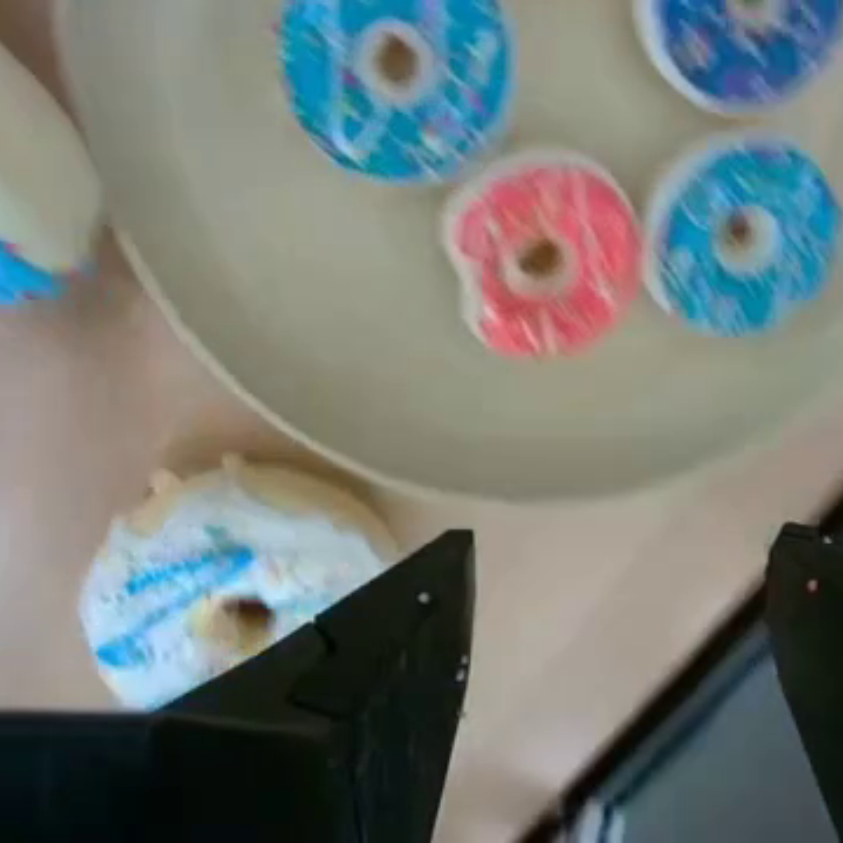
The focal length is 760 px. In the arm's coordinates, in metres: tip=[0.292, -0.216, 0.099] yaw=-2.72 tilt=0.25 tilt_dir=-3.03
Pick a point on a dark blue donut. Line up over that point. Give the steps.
Dark blue donut: at (750, 43)
Going straight down, the gripper lands at: (478, 354)
Offset right in the picture ≈ 0.057 m
Offset up in the picture ≈ 0.072 m
Picture right, in the arm's axes = (cos(yaw), sin(yaw)) = (cos(-2.72), sin(-2.72)) = (-0.912, -0.409)
Picture up, in the arm's axes = (-sin(yaw), cos(yaw)) = (0.409, -0.912)
Move = offset right · picture right + offset up · picture up = 0.057 · (-0.912, -0.409) + 0.072 · (0.409, -0.912) = (-0.023, -0.089) m
Goal = tip + move = (0.292, -0.216) + (-0.023, -0.089) = (0.269, -0.305) m
Distance to move = √((-0.023)² + (-0.089)²) = 0.092 m
Lined up before moving (within 0.02 m)? 0.092 ≥ 0.02, so no
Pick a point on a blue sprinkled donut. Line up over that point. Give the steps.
Blue sprinkled donut: at (394, 80)
Going straight down, the gripper lands at: (478, 354)
Offset right in the picture ≈ -0.017 m
Offset up in the picture ≈ 0.065 m
Picture right, in the arm's axes = (cos(yaw), sin(yaw)) = (cos(-2.72), sin(-2.72)) = (-0.912, -0.409)
Picture up, in the arm's axes = (-sin(yaw), cos(yaw)) = (0.409, -0.912)
Move = offset right · picture right + offset up · picture up = -0.017 · (-0.912, -0.409) + 0.065 · (0.409, -0.912) = (0.042, -0.052) m
Goal = tip + move = (0.292, -0.216) + (0.042, -0.052) = (0.334, -0.268) m
Distance to move = √(0.042² + (-0.052)²) = 0.067 m
Lined up before moving (within 0.02 m)? 0.067 ≥ 0.02, so no
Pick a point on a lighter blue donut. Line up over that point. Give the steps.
Lighter blue donut: at (743, 230)
Going straight down, the gripper lands at: (478, 354)
Offset right in the picture ≈ 0.061 m
Offset up in the picture ≈ 0.032 m
Picture right, in the arm's axes = (cos(yaw), sin(yaw)) = (cos(-2.72), sin(-2.72)) = (-0.912, -0.409)
Picture up, in the arm's axes = (-sin(yaw), cos(yaw)) = (0.409, -0.912)
Move = offset right · picture right + offset up · picture up = 0.061 · (-0.912, -0.409) + 0.032 · (0.409, -0.912) = (-0.043, -0.054) m
Goal = tip + move = (0.292, -0.216) + (-0.043, -0.054) = (0.249, -0.270) m
Distance to move = √((-0.043)² + (-0.054)²) = 0.069 m
Lined up before moving (within 0.02 m)? 0.069 ≥ 0.02, so no
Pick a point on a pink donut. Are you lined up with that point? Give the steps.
Pink donut: at (542, 254)
Going straight down, the gripper lands at: (478, 354)
Offset right in the picture ≈ 0.015 m
Offset up in the picture ≈ 0.027 m
Picture right, in the arm's axes = (cos(yaw), sin(yaw)) = (cos(-2.72), sin(-2.72)) = (-0.912, -0.409)
Picture up, in the arm's axes = (-sin(yaw), cos(yaw)) = (0.409, -0.912)
Move = offset right · picture right + offset up · picture up = 0.015 · (-0.912, -0.409) + 0.027 · (0.409, -0.912) = (-0.003, -0.031) m
Goal = tip + move = (0.292, -0.216) + (-0.003, -0.031) = (0.289, -0.247) m
Distance to move = √((-0.003)² + (-0.031)²) = 0.031 m
Lined up (within 0.02 m)? 0.031 ≥ 0.02, so no
